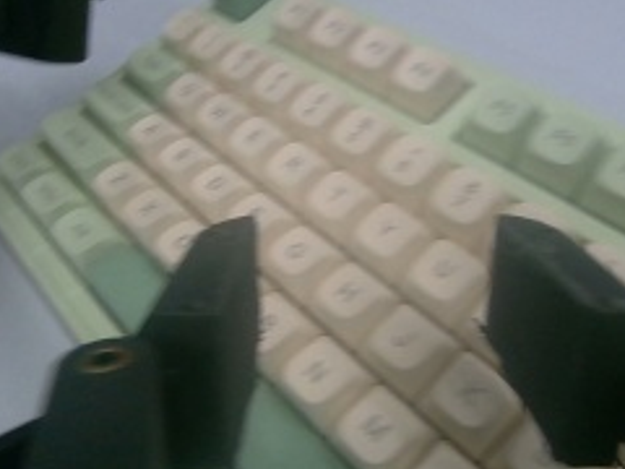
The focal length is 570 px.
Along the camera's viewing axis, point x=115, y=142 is 0.197 meters out.
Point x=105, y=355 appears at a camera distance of 0.073 meters.
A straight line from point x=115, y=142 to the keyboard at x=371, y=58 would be 0.090 meters long.
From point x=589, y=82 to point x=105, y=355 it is 0.194 meters.
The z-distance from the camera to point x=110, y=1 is 0.313 meters.
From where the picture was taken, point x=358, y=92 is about 0.180 meters away.
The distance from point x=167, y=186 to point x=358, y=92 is 0.066 meters.
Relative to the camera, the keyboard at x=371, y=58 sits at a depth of 0.176 meters.
